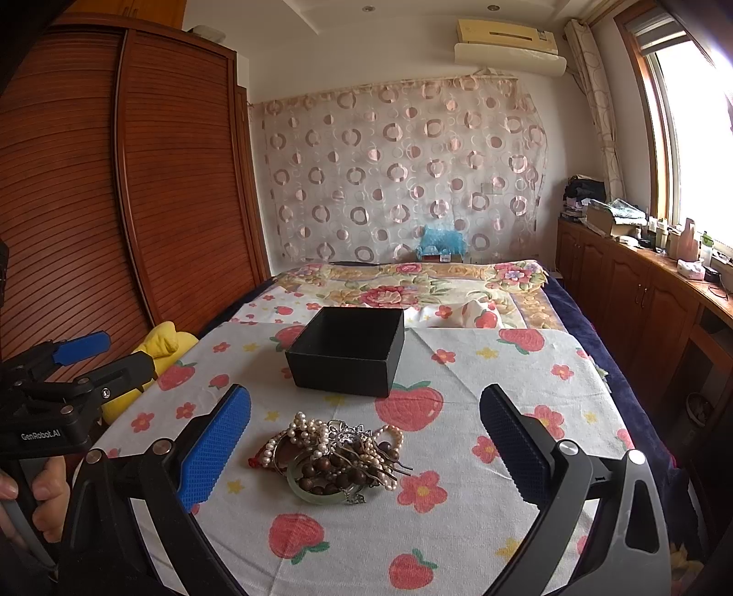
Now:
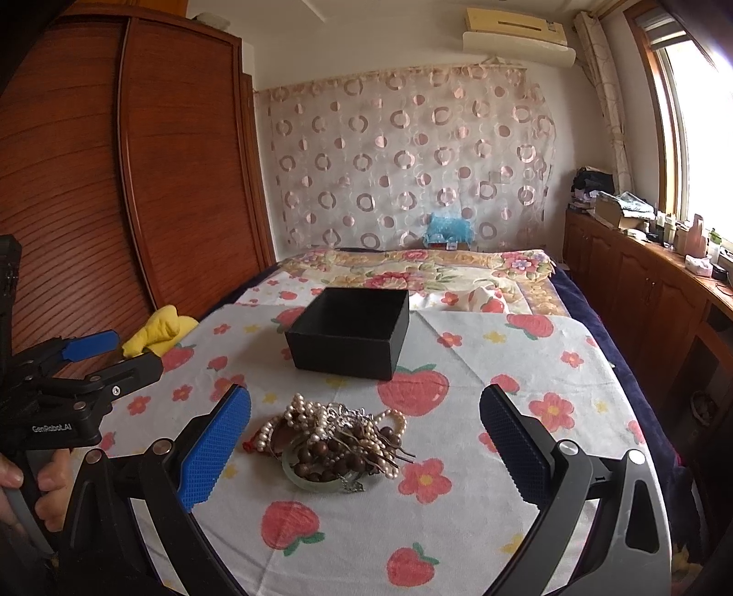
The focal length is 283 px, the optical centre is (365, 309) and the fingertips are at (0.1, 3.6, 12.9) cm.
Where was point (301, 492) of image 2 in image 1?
[306, 505]
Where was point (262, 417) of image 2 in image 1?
[266, 434]
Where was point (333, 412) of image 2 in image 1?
[334, 429]
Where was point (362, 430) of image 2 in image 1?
[362, 445]
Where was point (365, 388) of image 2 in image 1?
[363, 405]
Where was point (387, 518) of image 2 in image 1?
[387, 527]
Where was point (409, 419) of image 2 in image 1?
[405, 435]
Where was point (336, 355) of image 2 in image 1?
[335, 374]
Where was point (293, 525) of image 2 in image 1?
[300, 535]
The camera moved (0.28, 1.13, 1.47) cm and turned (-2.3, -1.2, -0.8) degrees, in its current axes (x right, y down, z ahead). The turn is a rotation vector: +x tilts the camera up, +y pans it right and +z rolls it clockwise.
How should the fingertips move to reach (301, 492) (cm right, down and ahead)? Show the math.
In image 1: (306, 505)
Lens distortion: too large to triangulate
Depth by eye: about 19.8 cm
Right of the camera: about -5.4 cm
Down from the camera: about 15.5 cm
Offset = (right, down, depth) - fingertips = (-5.4, 15.5, 19.8) - (0.1, 3.6, 12.9) = (-5.5, 11.9, 6.9) cm
Between the fingers? no
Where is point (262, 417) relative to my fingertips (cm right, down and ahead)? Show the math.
In image 1: (266, 434)
Lens distortion: too large to triangulate
Depth by eye: about 27.6 cm
Right of the camera: about -11.1 cm
Down from the camera: about 11.8 cm
Offset = (right, down, depth) - fingertips = (-11.1, 11.8, 27.6) - (0.1, 3.6, 12.9) = (-11.2, 8.2, 14.7) cm
Between the fingers? no
